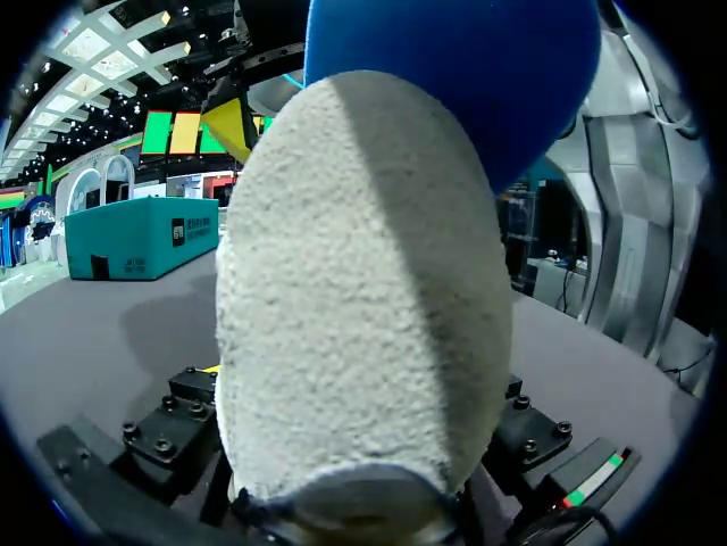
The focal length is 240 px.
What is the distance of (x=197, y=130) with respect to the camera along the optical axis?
385.3 centimetres

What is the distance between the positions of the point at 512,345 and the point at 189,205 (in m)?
0.60

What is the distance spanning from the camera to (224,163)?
435.0cm

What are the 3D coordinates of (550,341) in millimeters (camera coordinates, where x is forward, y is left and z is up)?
(184, -206, -73)

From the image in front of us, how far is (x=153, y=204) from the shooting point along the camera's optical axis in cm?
28.0

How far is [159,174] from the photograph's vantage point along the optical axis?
3.79 metres

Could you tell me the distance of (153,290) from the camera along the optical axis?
0.26 meters

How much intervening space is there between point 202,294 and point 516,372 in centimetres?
35.7

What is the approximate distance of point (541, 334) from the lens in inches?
7.94

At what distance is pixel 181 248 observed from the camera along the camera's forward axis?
394 millimetres

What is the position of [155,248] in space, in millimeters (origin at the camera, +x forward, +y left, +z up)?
(296, 334, 40)

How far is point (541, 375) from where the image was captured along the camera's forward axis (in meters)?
0.14

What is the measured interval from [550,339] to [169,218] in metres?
0.60

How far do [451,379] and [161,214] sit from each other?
0.46 metres

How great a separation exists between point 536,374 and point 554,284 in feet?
3.37

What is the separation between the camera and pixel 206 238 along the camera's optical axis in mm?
529

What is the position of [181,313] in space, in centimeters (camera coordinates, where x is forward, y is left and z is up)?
(21.1, 19.1, -4.5)
